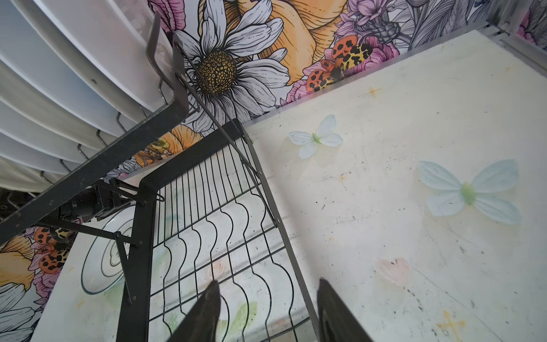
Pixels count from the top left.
> in gripper frame, up/down to the plate at pixel (88, 22)?
[a] down: 118 millimeters [b] up: 118 millimeters
b
> Figure out whether the plate at pixel (88, 22) lies left or right of the hand.
[a] right [b] left
b
> gripper pushed 50 millimeters where it points... still short of the plate at pixel (88, 22)?
[a] No [b] Yes
b
